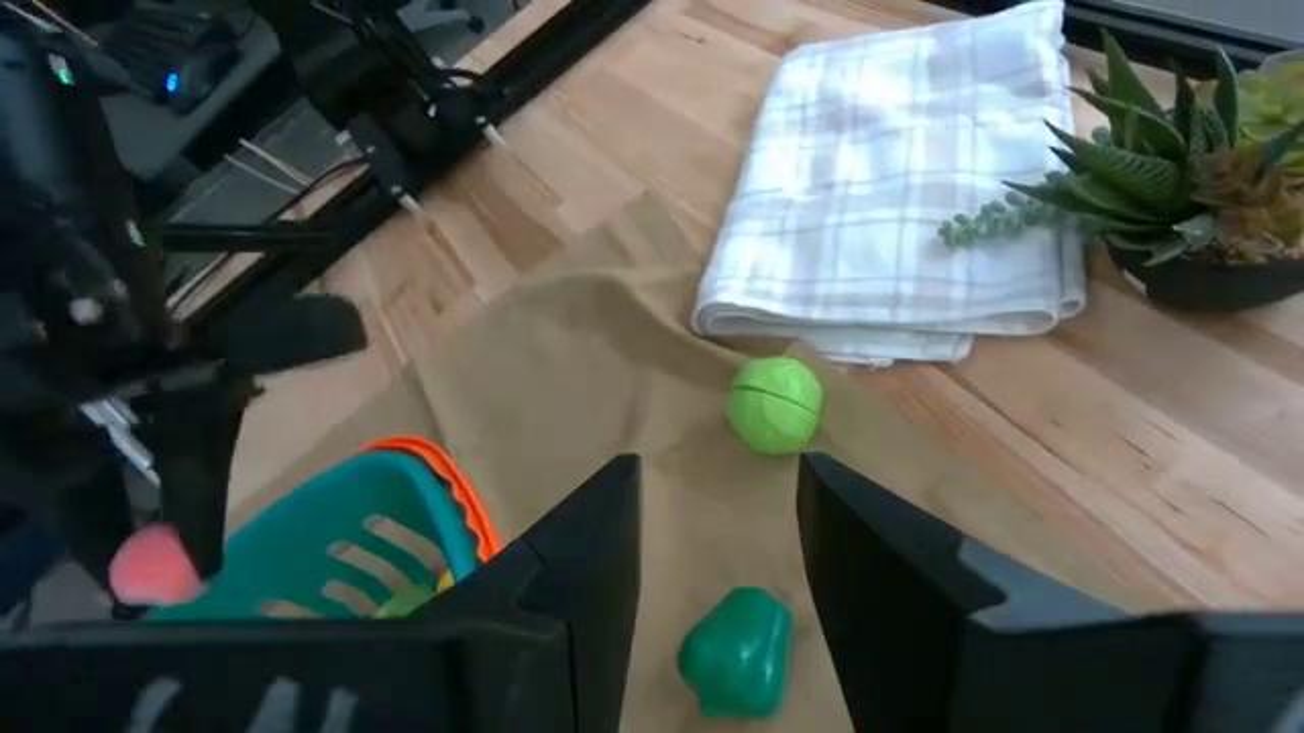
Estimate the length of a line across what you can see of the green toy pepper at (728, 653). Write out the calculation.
Actual size ≈ 4.8 cm
Edge pixels: (679, 653), (789, 653)
Size in pixels = 789 - 679 = 110 px
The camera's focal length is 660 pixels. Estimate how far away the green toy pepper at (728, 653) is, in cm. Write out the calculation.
Distance = focal length × actual size / size in pixels = 660 × 4.8 / 110 = 28.8 cm
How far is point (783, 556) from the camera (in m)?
0.333
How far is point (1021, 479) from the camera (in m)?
0.309
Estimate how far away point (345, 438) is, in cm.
51.6
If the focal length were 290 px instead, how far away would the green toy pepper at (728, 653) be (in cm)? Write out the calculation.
Distance = focal length × actual size / size in pixels = 290 × 4.8 / 110 = 12.7 cm
